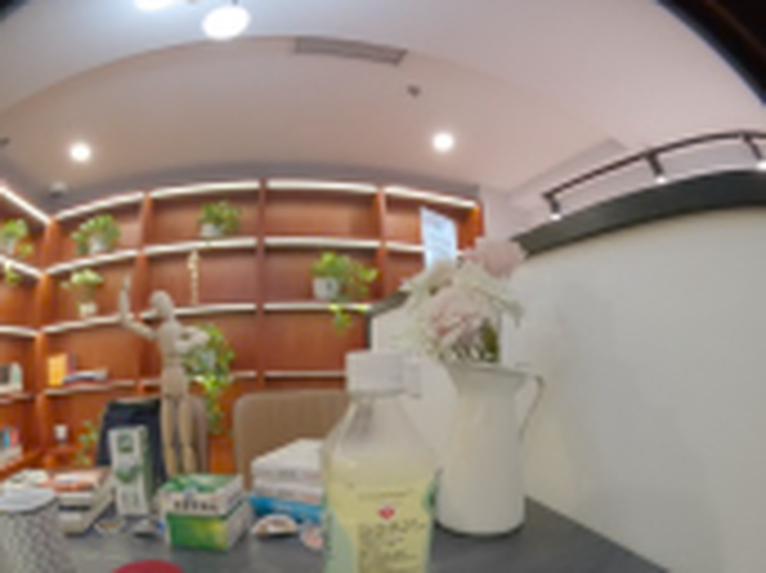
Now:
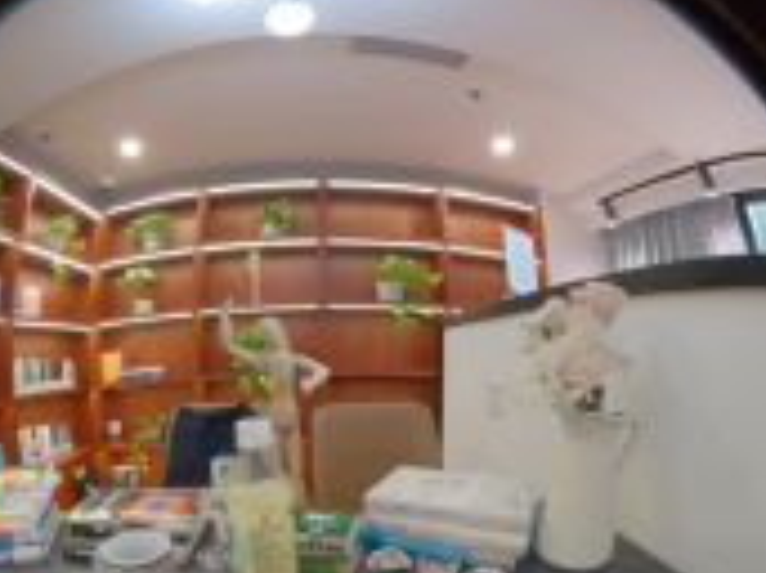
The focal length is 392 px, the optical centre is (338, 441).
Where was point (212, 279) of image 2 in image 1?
[154, 281]
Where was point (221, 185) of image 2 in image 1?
[165, 188]
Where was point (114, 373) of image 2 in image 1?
[59, 377]
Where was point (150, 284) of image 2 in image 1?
[94, 287]
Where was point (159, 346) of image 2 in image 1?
[102, 350]
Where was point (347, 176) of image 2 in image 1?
[287, 176]
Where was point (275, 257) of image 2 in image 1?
[214, 257]
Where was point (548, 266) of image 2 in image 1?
hidden
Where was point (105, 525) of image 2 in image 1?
hidden
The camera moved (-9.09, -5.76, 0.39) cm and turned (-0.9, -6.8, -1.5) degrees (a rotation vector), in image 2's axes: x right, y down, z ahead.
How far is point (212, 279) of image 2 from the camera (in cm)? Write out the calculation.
Match in image 1: (154, 281)
Lens distortion: too large to triangulate
Depth ≈ 226.8 cm
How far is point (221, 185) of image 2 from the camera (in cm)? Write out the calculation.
Match in image 1: (165, 188)
Lens distortion: too large to triangulate
Depth ≈ 201.0 cm
